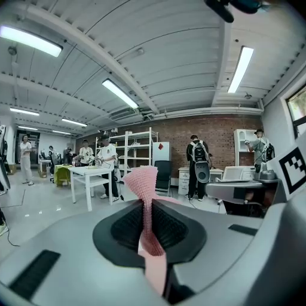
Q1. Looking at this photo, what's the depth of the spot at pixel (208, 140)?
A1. 258 centimetres

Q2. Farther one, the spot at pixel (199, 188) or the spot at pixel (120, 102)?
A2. the spot at pixel (120, 102)

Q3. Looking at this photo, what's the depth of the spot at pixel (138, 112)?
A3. 300 centimetres

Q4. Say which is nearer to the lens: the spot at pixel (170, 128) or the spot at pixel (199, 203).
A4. the spot at pixel (199, 203)

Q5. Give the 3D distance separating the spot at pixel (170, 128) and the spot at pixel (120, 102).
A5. 192 centimetres

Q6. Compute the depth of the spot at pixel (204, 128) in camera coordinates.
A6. 265 centimetres

